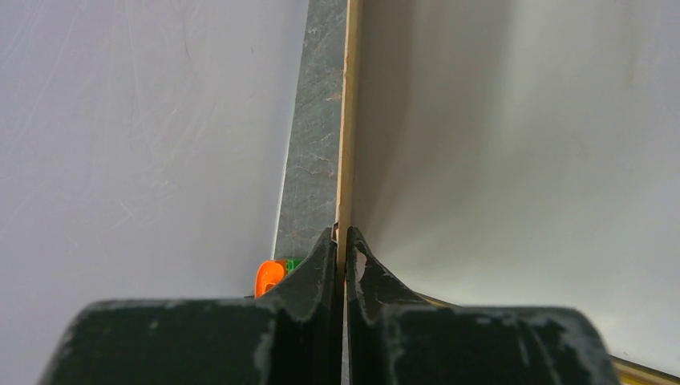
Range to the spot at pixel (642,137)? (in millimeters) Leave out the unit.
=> 208
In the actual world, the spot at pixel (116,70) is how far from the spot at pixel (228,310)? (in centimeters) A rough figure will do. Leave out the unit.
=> 55
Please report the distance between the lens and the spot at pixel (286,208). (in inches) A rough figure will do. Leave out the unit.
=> 21
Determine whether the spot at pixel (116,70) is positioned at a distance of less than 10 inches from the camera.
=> no
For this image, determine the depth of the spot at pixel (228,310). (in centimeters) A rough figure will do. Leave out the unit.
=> 3
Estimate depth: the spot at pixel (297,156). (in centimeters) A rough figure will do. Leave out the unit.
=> 52
